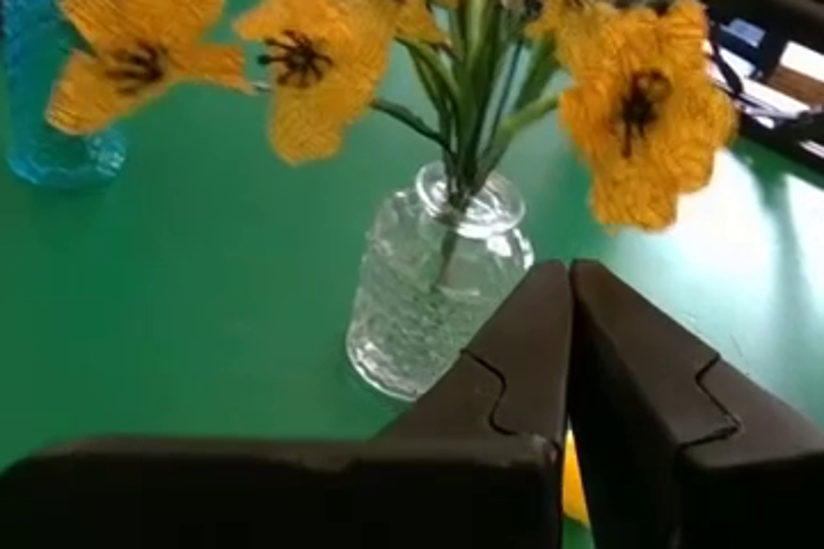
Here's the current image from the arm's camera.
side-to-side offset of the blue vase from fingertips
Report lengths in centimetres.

22.4 to the left

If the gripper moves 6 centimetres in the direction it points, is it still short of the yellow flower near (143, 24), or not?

No

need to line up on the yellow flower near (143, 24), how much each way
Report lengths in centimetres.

7.1 to the left, 3.5 up

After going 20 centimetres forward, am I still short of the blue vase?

Yes

